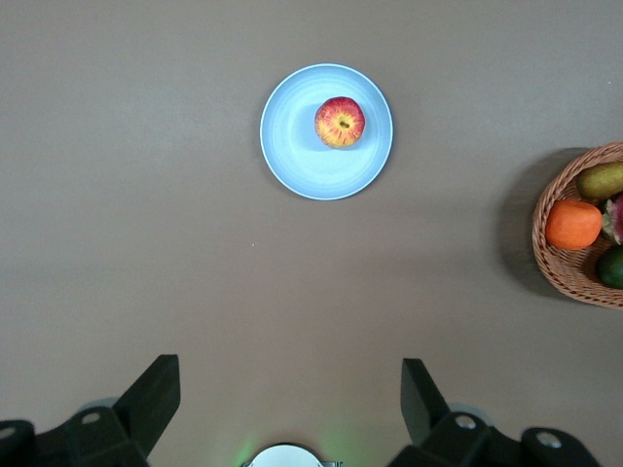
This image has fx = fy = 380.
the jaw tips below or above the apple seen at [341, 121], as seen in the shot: below
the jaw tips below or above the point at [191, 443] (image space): above
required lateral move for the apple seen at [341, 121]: right
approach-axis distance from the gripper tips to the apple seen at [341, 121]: 37.9 cm
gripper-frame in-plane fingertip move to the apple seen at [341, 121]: right 4.7 cm, then up 19.2 cm
